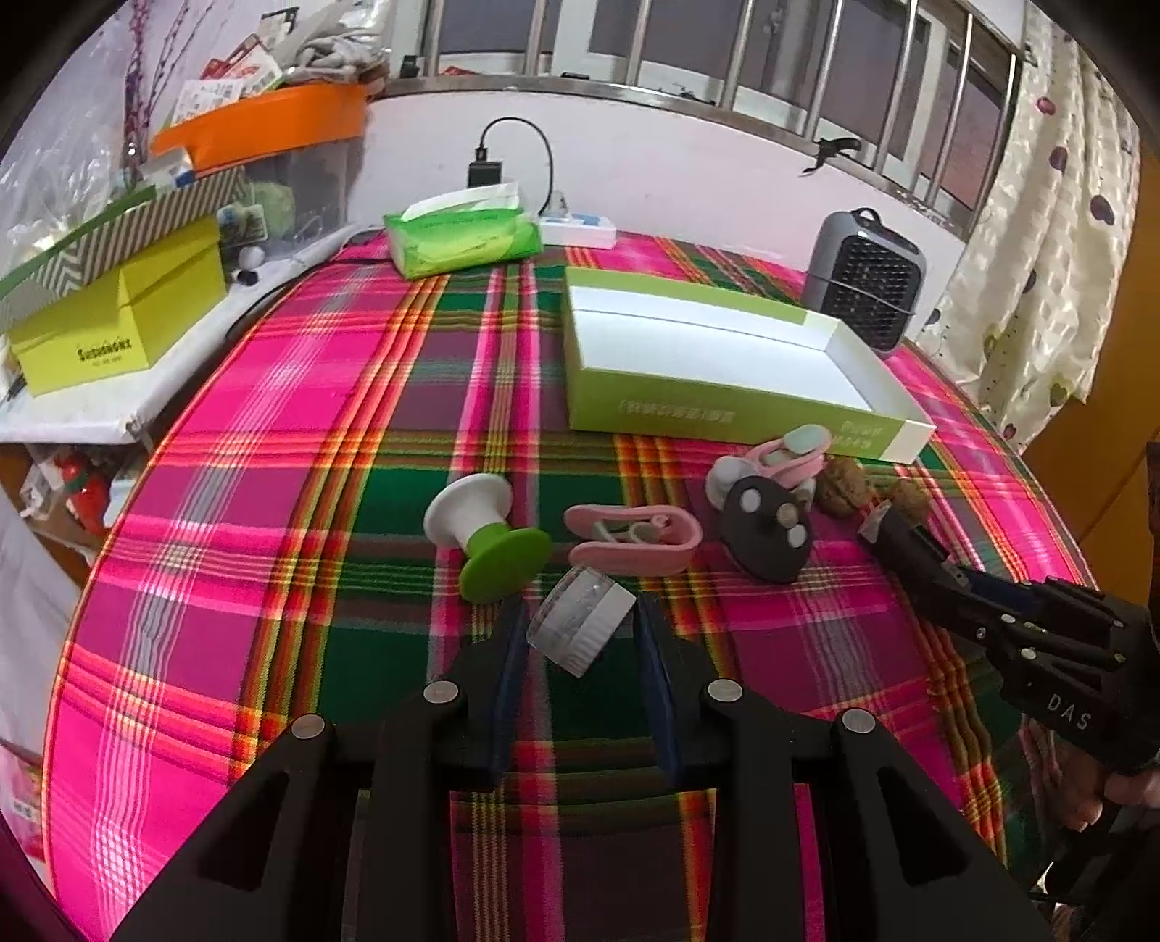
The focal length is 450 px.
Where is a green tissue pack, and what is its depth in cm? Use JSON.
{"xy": [444, 240], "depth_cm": 32.9}
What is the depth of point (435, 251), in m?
0.326
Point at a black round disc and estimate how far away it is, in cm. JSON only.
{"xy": [759, 514], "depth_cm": 16.8}
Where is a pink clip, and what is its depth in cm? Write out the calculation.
Location: (662, 538)
Endpoints: (633, 507), (633, 575)
Apparent size = 575 - 507 = 68 px
Real size ≈ 2.5 cm
Depth = focal length · real size / apparent size = 450 · 2.5 / 68 = 16.5 cm
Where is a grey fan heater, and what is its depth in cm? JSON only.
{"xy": [863, 279], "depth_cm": 30.7}
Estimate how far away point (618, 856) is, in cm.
9.5
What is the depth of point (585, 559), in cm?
15.6
